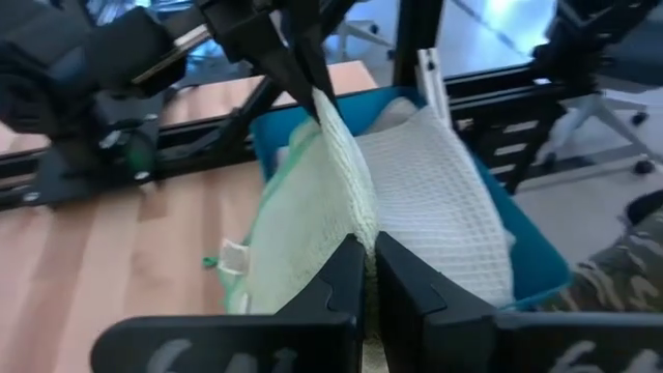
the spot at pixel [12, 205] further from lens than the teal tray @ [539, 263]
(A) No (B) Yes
B
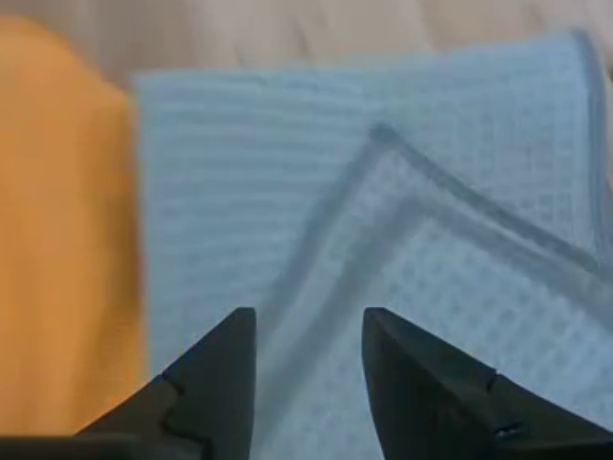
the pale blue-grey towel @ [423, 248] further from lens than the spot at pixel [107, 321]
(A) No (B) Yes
B
